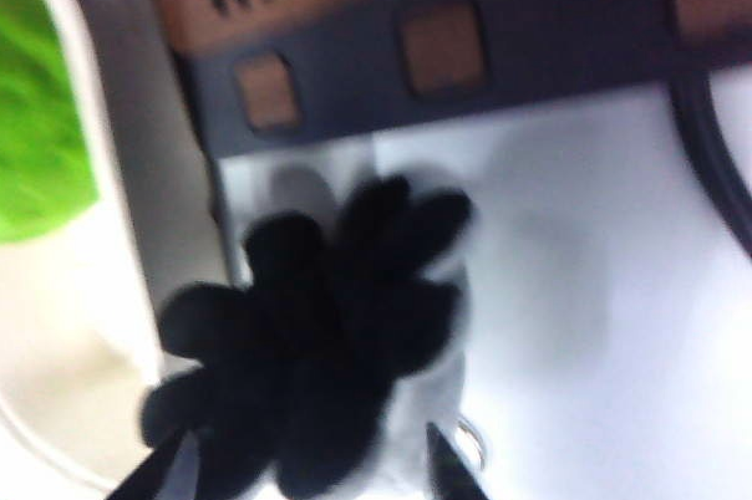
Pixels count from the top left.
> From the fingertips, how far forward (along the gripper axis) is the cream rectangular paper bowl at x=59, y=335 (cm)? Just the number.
10.8
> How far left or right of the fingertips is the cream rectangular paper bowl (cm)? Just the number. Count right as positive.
-11.8
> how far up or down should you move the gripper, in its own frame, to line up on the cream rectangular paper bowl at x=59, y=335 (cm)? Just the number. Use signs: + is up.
-8.6
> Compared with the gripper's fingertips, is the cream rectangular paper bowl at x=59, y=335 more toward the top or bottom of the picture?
top
